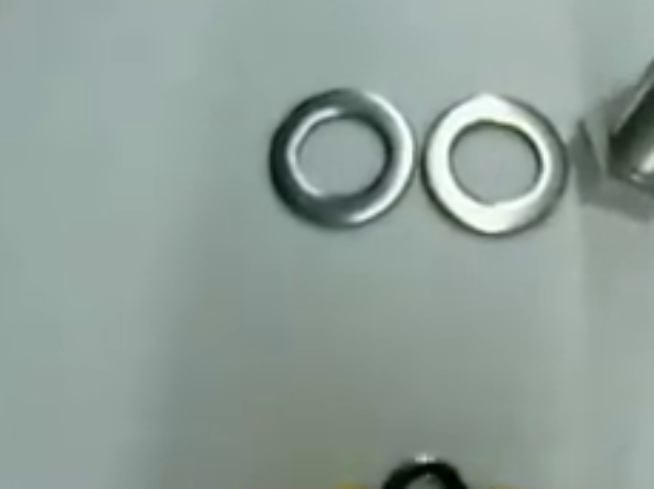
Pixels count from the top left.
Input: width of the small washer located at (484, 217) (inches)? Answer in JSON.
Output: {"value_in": 1.4}
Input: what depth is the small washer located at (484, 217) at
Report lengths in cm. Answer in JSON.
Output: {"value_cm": 13.9}
